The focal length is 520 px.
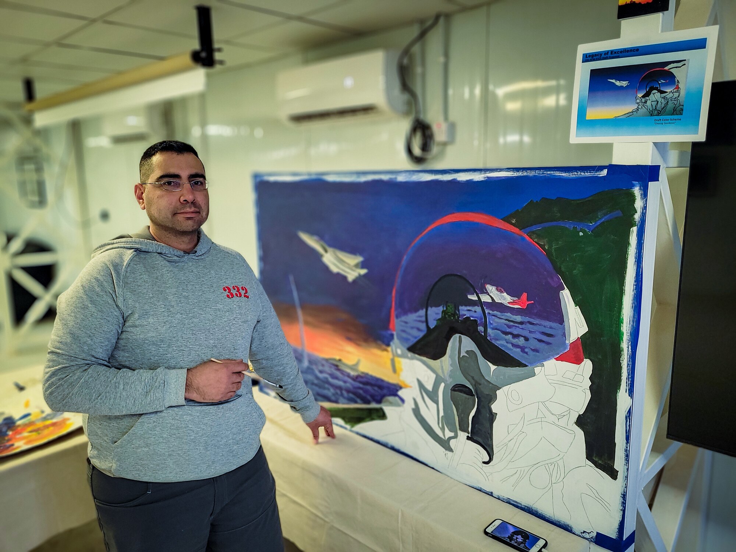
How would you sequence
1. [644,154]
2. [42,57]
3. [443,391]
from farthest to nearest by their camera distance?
[42,57]
[443,391]
[644,154]

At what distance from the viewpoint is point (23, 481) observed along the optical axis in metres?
1.81

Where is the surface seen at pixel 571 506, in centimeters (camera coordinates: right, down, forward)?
(54, 61, 138)

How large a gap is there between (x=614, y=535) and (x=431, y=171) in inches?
43.4

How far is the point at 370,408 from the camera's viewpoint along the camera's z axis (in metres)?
1.91

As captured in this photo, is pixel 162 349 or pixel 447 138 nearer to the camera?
pixel 162 349

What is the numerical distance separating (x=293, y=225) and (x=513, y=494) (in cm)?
126

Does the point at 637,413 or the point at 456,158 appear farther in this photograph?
the point at 456,158

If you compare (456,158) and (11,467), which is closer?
(11,467)

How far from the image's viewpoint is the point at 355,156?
311cm

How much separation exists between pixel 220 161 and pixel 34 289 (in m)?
2.36

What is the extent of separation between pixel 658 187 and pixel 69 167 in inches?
232

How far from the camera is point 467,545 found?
53.9 inches

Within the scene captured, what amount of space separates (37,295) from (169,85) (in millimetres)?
3532

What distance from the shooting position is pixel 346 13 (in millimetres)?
2436

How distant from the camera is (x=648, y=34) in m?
1.22

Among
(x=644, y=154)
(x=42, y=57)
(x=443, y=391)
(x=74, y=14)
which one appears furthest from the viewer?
(x=42, y=57)

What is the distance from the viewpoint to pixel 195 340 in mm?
1306

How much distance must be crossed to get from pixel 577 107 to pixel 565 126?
3.29ft

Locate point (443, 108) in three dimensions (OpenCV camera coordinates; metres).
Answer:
(0.38, -0.85, 2.64)

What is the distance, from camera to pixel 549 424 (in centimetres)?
141

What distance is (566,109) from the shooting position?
2.24 m

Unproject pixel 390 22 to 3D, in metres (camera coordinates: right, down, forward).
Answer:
(0.11, -1.28, 2.63)
